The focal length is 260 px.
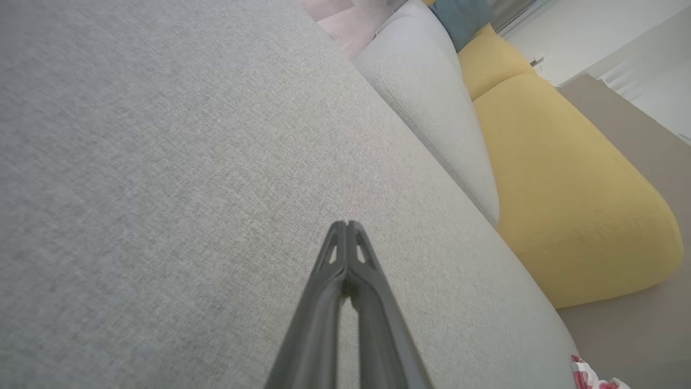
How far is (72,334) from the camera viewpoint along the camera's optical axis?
8.8 cm

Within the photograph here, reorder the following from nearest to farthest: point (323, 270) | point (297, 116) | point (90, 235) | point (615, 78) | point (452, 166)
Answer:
1. point (323, 270)
2. point (90, 235)
3. point (297, 116)
4. point (452, 166)
5. point (615, 78)

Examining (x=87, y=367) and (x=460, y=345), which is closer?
(x=87, y=367)

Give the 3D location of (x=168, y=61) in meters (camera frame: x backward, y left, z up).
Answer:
(-0.157, 0.108, 0.089)

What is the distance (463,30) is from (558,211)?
7.173 ft

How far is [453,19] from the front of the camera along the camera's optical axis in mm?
2132

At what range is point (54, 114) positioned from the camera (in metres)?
0.108

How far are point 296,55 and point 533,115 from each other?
3.614ft

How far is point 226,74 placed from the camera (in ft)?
0.599

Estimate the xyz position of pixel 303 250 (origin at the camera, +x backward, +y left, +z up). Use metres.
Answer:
(-0.163, 0.026, -0.028)

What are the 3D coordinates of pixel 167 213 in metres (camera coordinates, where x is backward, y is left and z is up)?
(-0.123, 0.084, -0.004)

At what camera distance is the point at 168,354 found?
104 mm

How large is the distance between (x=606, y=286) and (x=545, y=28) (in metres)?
2.427

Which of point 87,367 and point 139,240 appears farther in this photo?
point 139,240

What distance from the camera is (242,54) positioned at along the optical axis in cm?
20.5

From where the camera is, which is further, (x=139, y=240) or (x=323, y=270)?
(x=139, y=240)

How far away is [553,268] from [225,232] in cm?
81.8

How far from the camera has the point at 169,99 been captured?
0.146 m

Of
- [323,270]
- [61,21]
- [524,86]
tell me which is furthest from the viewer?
[524,86]

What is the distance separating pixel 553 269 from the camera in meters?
0.669

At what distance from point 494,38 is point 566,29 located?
531 mm

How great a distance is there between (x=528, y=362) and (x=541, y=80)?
1.425 meters

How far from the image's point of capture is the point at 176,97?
0.490 feet
